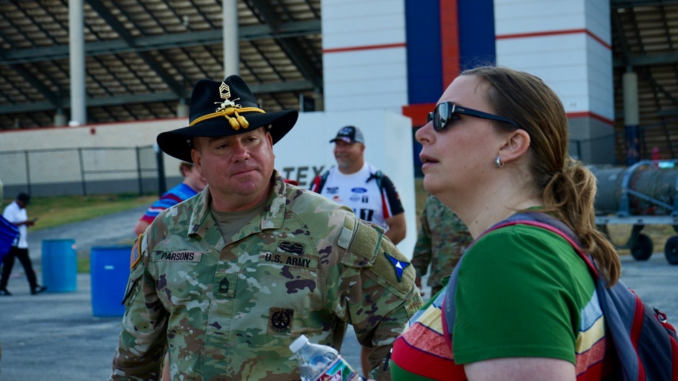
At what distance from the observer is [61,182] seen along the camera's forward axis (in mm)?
35281

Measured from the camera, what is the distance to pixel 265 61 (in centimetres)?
4284

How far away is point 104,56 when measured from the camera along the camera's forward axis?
44.3 m

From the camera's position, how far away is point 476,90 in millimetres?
1967

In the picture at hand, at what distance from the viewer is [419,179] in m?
31.0

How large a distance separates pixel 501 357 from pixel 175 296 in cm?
171

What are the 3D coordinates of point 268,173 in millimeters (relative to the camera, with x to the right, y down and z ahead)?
(-281, -66, 3127)

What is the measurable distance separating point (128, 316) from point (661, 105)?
149 feet

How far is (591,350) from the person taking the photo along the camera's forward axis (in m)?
1.67

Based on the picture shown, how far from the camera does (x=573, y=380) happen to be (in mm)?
1544

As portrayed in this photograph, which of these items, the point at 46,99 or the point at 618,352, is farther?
the point at 46,99

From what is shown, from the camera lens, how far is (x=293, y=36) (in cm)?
3950

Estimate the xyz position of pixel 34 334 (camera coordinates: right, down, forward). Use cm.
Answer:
(-383, 181, 989)

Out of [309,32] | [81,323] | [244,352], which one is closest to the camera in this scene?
[244,352]

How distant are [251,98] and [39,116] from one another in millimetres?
53231

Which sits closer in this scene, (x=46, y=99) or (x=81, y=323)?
(x=81, y=323)

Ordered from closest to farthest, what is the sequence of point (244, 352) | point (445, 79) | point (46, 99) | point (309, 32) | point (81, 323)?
point (244, 352) < point (81, 323) < point (445, 79) < point (309, 32) < point (46, 99)

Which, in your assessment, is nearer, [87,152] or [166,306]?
[166,306]

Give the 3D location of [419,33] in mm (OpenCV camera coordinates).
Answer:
(3303, -6426, 32156)

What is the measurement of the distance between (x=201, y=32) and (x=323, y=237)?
39.4m

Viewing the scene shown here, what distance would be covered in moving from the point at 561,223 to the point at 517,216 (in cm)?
11

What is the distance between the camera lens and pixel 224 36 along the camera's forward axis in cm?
3475

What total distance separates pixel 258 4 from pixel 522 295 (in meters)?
37.1
